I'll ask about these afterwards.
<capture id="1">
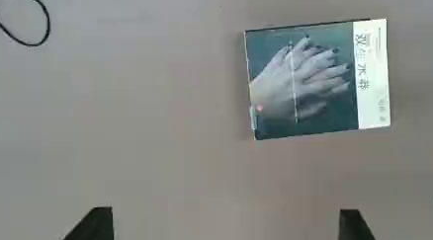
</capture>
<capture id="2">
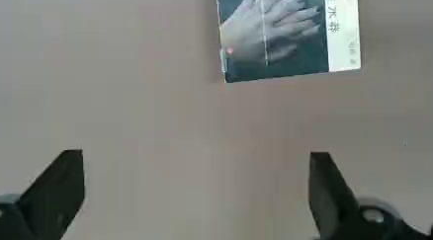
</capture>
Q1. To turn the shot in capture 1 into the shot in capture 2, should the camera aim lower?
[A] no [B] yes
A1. [B]

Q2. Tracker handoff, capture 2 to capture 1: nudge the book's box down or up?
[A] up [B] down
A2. [B]

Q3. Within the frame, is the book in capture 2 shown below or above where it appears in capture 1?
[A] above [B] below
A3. [A]

